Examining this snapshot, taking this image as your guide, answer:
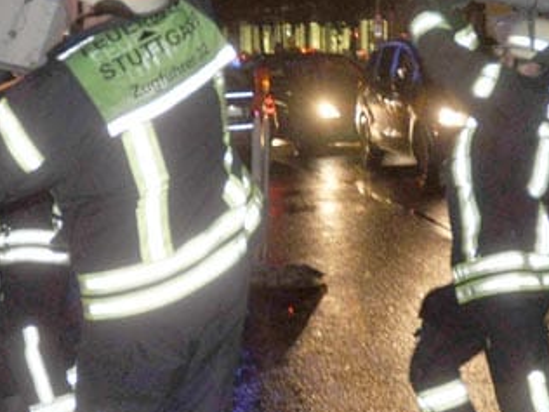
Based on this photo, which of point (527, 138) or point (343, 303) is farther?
point (343, 303)

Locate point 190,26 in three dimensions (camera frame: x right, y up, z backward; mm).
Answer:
(-234, 499, -3558)

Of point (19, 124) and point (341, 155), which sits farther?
point (341, 155)

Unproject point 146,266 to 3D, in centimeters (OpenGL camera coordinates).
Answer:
(-34, -16, -349)

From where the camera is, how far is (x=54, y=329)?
533 centimetres

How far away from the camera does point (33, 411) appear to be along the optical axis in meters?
5.24

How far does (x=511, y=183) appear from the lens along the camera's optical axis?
467 centimetres

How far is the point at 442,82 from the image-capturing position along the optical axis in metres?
4.80

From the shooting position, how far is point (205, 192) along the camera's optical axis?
361 cm

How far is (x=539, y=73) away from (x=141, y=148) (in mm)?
1897

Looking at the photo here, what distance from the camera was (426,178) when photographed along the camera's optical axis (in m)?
14.6

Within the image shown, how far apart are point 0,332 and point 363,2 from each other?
50728 millimetres

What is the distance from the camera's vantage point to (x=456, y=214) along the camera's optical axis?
4.83m

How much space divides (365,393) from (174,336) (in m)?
3.28

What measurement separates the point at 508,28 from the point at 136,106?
1.87 meters

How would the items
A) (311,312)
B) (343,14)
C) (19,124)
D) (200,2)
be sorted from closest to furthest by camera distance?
1. (19,124)
2. (200,2)
3. (311,312)
4. (343,14)

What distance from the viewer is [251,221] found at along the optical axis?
12.5ft

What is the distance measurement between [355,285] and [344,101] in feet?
33.8

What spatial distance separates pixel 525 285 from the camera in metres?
4.64

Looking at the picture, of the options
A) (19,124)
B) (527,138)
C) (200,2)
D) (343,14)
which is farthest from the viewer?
(343,14)

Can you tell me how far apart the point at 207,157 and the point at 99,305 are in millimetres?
504

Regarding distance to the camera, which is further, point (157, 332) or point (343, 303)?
point (343, 303)

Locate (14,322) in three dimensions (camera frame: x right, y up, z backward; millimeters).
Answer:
(-1054, -471, -5302)
